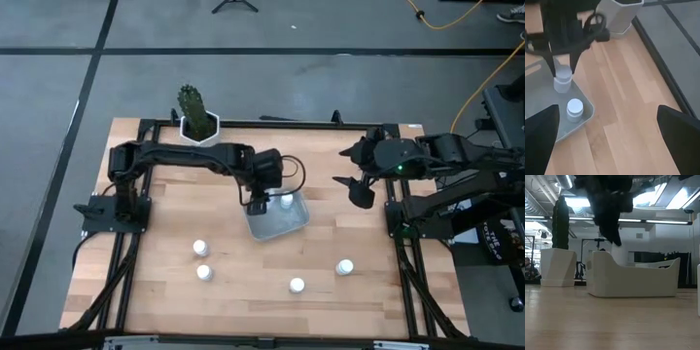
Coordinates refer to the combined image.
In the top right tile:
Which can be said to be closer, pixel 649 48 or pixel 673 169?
pixel 673 169

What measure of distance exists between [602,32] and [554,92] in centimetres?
23.2

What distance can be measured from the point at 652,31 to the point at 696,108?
0.97 meters

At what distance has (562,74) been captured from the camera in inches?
13.49

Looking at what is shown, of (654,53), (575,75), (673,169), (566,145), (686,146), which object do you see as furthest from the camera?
(654,53)

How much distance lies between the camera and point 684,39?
2.00 metres

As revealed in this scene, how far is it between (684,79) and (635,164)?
1489 mm

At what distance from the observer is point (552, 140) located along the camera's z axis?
0.320 feet

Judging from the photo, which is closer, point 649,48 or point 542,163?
point 542,163

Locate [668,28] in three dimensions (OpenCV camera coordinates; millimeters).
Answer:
(652, -700, 2050)

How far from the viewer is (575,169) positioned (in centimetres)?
37.4

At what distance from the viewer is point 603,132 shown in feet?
1.42

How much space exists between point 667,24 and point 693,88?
0.88 meters

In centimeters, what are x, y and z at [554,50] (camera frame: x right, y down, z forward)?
(-9.5, -6.2, 26.1)

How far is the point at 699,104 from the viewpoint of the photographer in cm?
161.4

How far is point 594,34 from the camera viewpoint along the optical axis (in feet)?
0.96

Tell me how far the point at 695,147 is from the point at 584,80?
43.6cm

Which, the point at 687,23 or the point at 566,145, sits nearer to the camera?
the point at 566,145

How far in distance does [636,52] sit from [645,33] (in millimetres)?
88

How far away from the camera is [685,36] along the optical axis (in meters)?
2.04

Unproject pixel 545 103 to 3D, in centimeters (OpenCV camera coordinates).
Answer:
(-18.2, 4.2, 42.9)

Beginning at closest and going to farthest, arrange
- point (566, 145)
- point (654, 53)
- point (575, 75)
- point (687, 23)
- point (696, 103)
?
point (566, 145) → point (575, 75) → point (654, 53) → point (696, 103) → point (687, 23)

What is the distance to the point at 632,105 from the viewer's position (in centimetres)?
48.8
